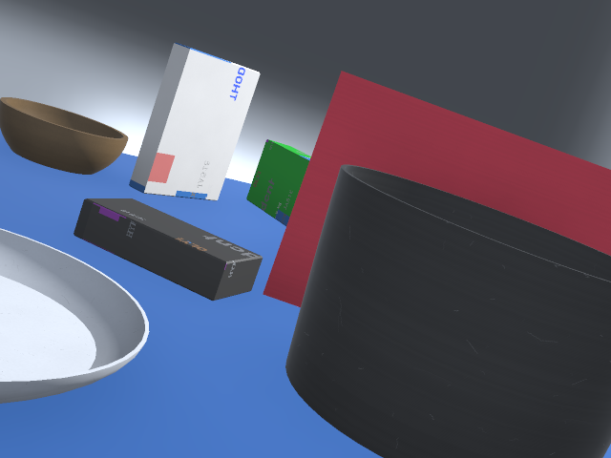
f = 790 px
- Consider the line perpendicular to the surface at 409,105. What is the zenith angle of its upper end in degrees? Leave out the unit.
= 90
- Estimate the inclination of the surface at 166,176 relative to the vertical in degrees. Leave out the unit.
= 0
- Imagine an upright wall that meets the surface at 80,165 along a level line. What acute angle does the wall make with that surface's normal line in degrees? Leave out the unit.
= 52
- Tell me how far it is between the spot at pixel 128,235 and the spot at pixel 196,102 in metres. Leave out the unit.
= 0.192
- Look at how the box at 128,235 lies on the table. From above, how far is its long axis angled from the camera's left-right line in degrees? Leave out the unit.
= 23
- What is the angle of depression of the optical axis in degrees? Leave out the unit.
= 10
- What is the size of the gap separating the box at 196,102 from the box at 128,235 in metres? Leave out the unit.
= 0.119
